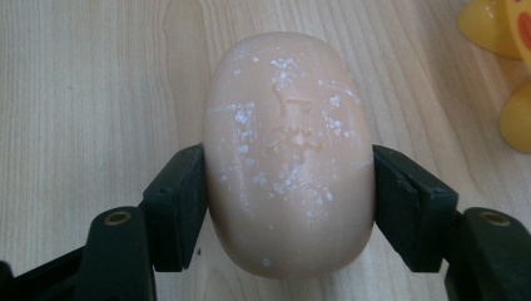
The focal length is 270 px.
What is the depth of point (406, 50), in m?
0.146
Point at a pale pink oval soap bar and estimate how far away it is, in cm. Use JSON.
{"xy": [288, 147], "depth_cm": 7.5}
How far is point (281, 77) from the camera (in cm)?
8.1
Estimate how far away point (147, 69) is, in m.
0.144
